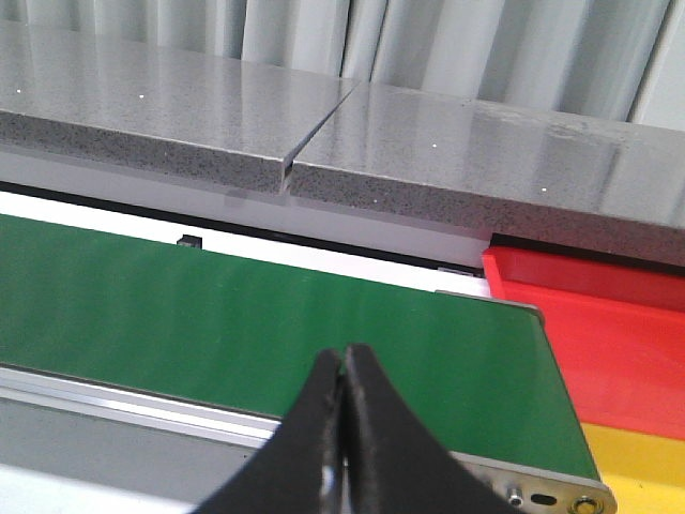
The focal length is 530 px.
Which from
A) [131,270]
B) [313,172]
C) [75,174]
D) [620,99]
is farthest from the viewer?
[620,99]

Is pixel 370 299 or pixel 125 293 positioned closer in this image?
pixel 125 293

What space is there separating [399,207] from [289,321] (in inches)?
9.55

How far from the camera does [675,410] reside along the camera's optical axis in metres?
0.405

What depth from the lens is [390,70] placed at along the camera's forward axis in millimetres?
1128

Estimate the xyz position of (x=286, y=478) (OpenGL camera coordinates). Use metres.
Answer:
(-0.007, -0.030, -0.068)

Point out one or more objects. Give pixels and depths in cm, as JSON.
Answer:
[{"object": "red tray", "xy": [611, 332], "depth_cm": 49.7}]

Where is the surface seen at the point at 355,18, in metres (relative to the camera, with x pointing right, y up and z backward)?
(0.034, 0.466, -1.094)

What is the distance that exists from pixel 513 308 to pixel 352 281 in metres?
0.116

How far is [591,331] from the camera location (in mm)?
495

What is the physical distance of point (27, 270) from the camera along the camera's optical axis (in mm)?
342

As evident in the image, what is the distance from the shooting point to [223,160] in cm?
54.0

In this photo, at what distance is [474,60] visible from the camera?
1111 millimetres

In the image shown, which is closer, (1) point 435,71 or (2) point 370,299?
(2) point 370,299

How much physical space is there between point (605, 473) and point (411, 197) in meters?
0.288

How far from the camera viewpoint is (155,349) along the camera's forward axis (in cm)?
28.9

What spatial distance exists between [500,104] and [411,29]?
0.248 m

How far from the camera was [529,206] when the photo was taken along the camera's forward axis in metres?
0.514
